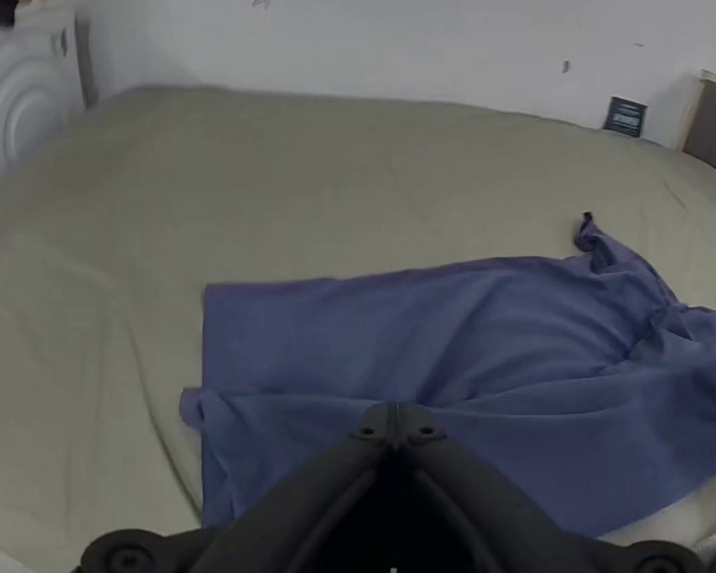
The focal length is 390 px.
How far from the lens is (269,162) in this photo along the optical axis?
626 millimetres

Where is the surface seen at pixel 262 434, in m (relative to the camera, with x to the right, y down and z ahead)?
(-0.067, 0.103, 0.253)

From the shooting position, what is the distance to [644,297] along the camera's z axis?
1.303 ft

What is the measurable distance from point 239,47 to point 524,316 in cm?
110.0

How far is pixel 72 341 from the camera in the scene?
0.326 m

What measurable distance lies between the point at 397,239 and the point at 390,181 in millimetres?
157

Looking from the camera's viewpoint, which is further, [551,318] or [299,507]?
[551,318]

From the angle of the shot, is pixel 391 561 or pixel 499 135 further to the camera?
pixel 499 135

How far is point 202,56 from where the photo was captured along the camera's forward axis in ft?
3.271

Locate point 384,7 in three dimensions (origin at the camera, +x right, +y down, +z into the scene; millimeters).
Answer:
(56, -792, 911)

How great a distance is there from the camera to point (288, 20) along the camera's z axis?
0.935 meters

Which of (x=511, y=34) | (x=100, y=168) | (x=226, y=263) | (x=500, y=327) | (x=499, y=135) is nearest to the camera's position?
(x=500, y=327)

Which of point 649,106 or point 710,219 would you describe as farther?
point 649,106

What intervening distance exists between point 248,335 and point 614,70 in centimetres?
139.1

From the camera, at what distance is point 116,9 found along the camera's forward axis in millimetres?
866

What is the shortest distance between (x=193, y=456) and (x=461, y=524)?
266mm

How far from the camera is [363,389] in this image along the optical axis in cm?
32.0

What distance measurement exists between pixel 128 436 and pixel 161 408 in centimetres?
3.8

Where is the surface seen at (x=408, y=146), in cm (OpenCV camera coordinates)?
(9.8, -27.9, 73.1)

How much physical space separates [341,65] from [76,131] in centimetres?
75.7

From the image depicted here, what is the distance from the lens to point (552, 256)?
0.487 m

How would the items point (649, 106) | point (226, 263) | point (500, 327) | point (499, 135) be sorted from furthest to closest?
point (649, 106), point (499, 135), point (226, 263), point (500, 327)

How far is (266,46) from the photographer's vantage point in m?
0.986
